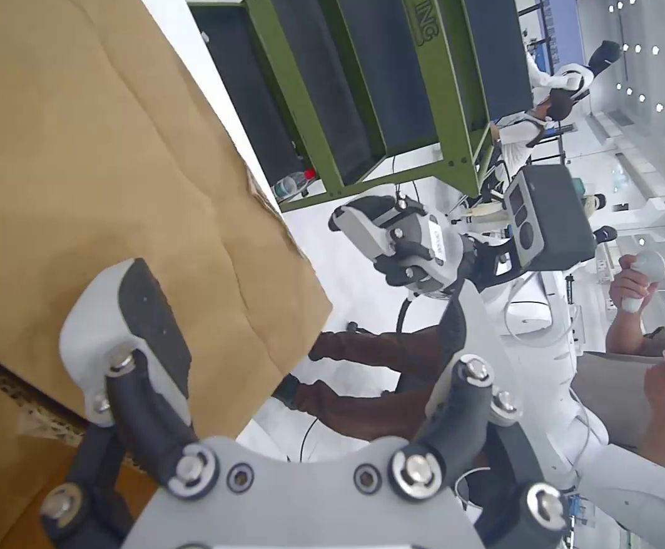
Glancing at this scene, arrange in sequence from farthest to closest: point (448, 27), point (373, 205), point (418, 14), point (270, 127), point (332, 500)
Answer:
point (270, 127) → point (448, 27) → point (418, 14) → point (373, 205) → point (332, 500)

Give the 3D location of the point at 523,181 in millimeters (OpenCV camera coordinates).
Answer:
(126, -62, 202)

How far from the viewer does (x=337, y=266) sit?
5.392 feet

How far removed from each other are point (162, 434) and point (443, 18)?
100.8 cm

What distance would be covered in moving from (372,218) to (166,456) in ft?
0.720

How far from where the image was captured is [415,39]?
1.754 ft

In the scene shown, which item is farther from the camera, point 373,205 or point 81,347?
point 373,205

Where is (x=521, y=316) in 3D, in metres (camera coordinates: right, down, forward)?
(0.193, 0.043, 0.317)

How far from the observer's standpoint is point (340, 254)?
5.507ft

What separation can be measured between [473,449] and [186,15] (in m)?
0.456

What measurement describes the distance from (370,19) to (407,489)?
1.163m

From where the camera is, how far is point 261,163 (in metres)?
0.865

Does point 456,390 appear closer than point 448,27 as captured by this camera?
Yes

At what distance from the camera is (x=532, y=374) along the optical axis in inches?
13.68

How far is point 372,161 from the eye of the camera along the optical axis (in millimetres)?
973

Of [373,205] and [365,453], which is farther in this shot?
[373,205]

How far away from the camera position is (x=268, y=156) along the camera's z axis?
896 millimetres

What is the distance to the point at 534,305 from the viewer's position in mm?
317

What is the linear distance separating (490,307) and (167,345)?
0.991 ft

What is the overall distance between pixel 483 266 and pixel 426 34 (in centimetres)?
48.8

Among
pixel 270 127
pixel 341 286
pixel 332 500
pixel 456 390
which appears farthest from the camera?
pixel 341 286

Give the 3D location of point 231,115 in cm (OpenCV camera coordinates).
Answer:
(-12.6, -20.0, 35.9)

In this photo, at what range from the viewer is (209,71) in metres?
0.333
